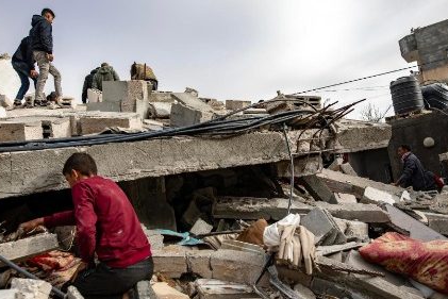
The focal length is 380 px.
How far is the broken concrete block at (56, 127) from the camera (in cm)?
465.2
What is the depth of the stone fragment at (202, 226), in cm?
494.1
